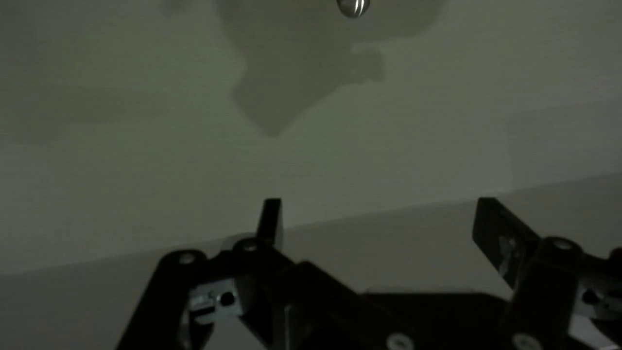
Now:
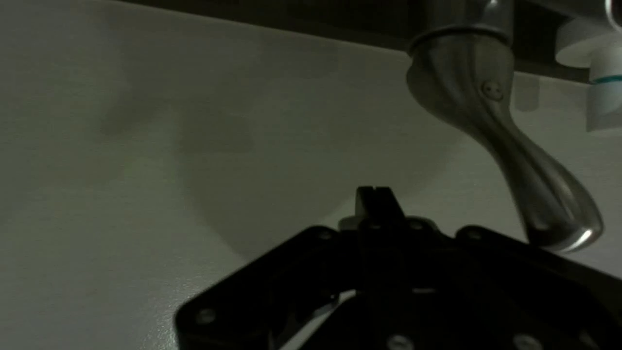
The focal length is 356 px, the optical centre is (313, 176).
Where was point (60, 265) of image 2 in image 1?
[159, 131]
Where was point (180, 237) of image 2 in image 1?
[217, 104]
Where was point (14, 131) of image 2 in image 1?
[114, 62]
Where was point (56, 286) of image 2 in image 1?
[160, 142]
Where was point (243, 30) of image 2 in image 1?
out of view
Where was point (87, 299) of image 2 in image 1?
[178, 147]
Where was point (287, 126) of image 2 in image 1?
[262, 22]
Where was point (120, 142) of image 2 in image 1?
[170, 55]
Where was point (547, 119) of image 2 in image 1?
out of view
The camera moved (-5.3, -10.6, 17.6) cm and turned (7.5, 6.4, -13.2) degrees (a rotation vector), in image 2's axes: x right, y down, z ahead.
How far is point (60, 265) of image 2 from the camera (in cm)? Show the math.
Match in image 1: (159, 131)
Lens distortion: small
Without the rotation = (159, 131) rotated by (-7.5, -6.4, 13.2) degrees = (122, 136)
Disparity in y = 136 - 265 = -129 px
Pixels from centre = 136 - 176 = -40 px
Depth = (focal length * move down - pixels from centre * move ahead) / disparity = (356 * (-10.6) - (-40) * 17.6) / (-129) = (-3773.6 - (-704)) / (-129) = -3069.6 / (-129) = 23.8 cm
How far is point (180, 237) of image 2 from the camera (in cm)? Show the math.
Match in image 1: (217, 104)
Lens distortion: small
Without the rotation = (217, 104) rotated by (-7.5, -6.4, 13.2) degrees = (190, 125)
Disparity in y = 125 - 237 = -112 px
Pixels from centre = 125 - 176 = -51 px
Depth = (focal length * move down - pixels from centre * move ahead) / disparity = (356 * (-10.6) - (-51) * 17.6) / (-112) = (-3773.6 - (-897.6)) / (-112) = -2876 / (-112) = 25.7 cm
